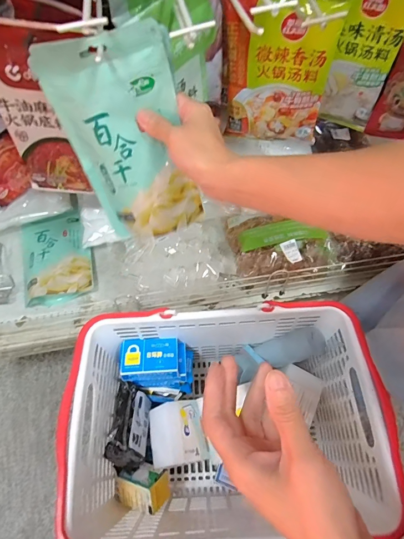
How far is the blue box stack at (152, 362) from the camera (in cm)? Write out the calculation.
Edge pixels: (119, 365), (193, 365)
Real size ≈ 13.4 cm
Apparent size = 193 - 119 = 74 px
Focal length ≈ 330 px
Distance = focal length * real size / apparent size = 330 * 13.4 / 74 = 59.8 cm
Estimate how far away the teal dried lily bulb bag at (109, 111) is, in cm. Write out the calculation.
Edge pixels: (99, 33), (147, 235)
Real size ≈ 24.1 cm
Apparent size = sqrt((147 - 99)^2 + (235 - 33)^2) = 208 px
Distance = focal length * real size / apparent size = 330 * 24.1 / 208 = 38.2 cm
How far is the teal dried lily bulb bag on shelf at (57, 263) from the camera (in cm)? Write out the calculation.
Edge pixels: (65, 212), (65, 301)
Real size ≈ 17.2 cm
Apparent size = 301 - 212 = 89 px
Distance = focal length * real size / apparent size = 330 * 17.2 / 89 = 63.8 cm
